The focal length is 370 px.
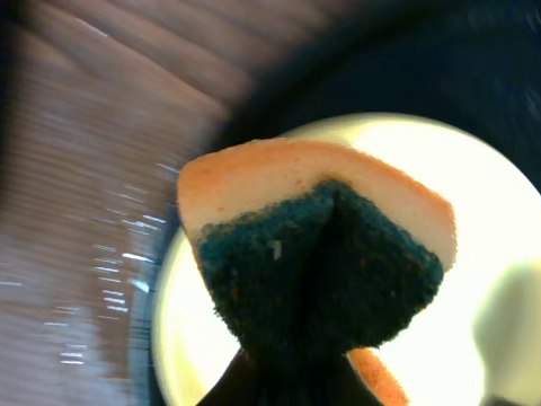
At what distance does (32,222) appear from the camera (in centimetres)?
16.8

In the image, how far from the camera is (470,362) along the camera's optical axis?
18.4 cm

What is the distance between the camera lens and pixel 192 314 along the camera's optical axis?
0.174m

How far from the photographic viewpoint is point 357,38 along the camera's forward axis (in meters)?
0.160

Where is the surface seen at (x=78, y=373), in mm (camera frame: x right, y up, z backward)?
(-92, -82, -180)

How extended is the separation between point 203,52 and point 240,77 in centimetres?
1.9

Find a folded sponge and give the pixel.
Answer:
(315,254)

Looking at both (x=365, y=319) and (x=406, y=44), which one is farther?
(x=406, y=44)

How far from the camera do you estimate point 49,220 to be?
168mm

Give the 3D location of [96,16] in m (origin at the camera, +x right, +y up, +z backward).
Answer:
(-0.073, 0.078, -0.156)

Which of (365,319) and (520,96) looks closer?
(365,319)

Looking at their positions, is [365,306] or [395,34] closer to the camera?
[365,306]

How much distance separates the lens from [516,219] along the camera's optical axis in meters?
0.171

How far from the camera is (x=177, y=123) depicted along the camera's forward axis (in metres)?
0.164

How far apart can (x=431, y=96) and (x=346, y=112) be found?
0.130 feet

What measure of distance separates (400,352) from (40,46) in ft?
0.710

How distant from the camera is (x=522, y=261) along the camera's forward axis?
17.5 cm
